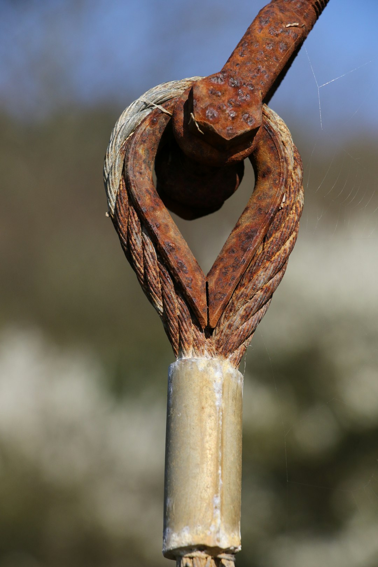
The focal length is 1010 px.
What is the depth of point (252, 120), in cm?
35.6
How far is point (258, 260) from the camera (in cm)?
36.4
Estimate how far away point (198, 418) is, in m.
0.34
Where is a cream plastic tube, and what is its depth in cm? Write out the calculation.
Position in the image: (203, 459)
Edges: (200, 550), (205, 360)
Apparent size = √((205 - 200)² + (550 - 360)²) = 190 px
Physical size ≈ 6.3 cm
Distance = focal length × physical size / apparent size = 1010 × 6.3 / 190 = 33.5 cm
